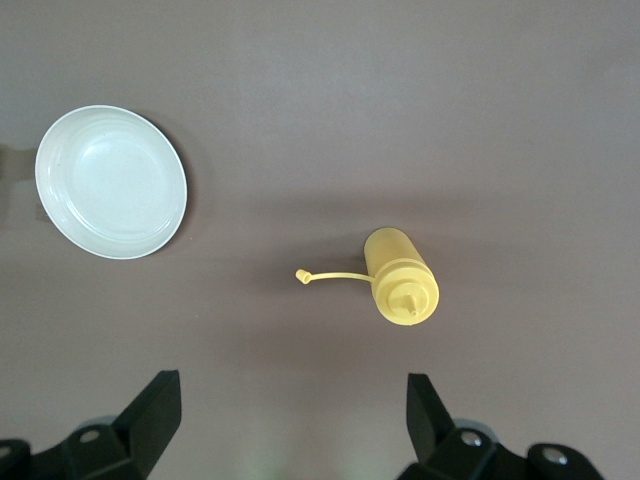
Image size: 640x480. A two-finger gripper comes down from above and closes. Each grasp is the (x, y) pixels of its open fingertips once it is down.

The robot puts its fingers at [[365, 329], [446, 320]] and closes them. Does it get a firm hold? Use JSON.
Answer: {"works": false, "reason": "slips"}

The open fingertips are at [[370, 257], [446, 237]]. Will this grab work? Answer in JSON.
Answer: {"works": false, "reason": "slips"}

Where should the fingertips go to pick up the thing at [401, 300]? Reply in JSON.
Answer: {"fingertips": [[362, 296], [444, 288]]}

